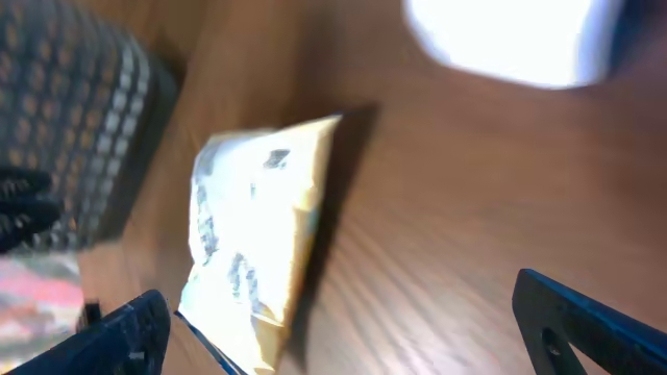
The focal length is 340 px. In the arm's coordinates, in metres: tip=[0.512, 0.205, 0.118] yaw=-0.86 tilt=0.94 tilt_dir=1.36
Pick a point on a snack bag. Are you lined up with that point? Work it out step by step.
Snack bag: at (261, 168)
Spot straight below the gripper: (475, 295)
Gap right in the picture ≈ -0.121 m
Gap up in the picture ≈ 0.085 m
Picture right, in the arm's axes = (cos(yaw), sin(yaw)) = (cos(-0.86), sin(-0.86)) = (0.652, -0.758)
Picture up, in the arm's axes = (-sin(yaw), cos(yaw)) = (0.758, 0.652)
Move = gap right × picture right + gap up × picture up = -0.121 × (0.652, -0.758) + 0.085 × (0.758, 0.652) = (-0.014, 0.147) m
Goal = tip + move = (0.512, 0.205) + (-0.014, 0.147) = (0.498, 0.352) m
Length of the move = √((-0.014)² + 0.147²) = 0.148 m
Lined up (within 0.02 m)? 0.148 ≥ 0.02, so no
